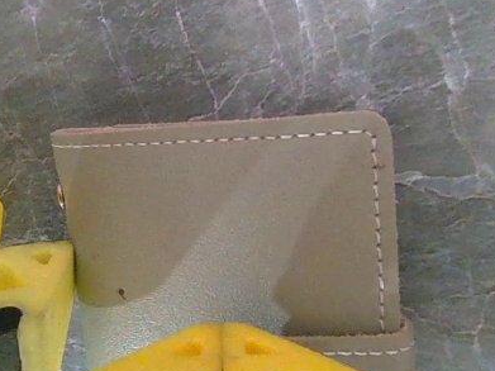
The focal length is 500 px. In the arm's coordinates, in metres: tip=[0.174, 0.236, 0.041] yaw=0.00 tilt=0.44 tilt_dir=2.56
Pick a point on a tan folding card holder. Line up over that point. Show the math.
Tan folding card holder: at (257, 222)
Spot straight below the gripper: (245, 318)
Offset right in the image ≈ 0.002 m
Offset up in the image ≈ 0.022 m
Image right, in the arm's axes = (cos(yaw), sin(yaw)) = (cos(0.00), sin(0.00)) = (1.000, 0.000)
Image up, in the arm's axes = (-sin(yaw), cos(yaw)) = (0.000, 1.000)
Move = offset right * image right + offset up * image up = 0.002 * (1.000, 0.000) + 0.022 * (0.000, 1.000) = (0.002, 0.022) m
Target = tip + move = (0.174, 0.236) + (0.002, 0.022) = (0.176, 0.258) m
Length of the move = sqrt(0.002^2 + 0.022^2) = 0.022 m
Lined up already (within 0.02 m)? 0.022 >= 0.02, so no
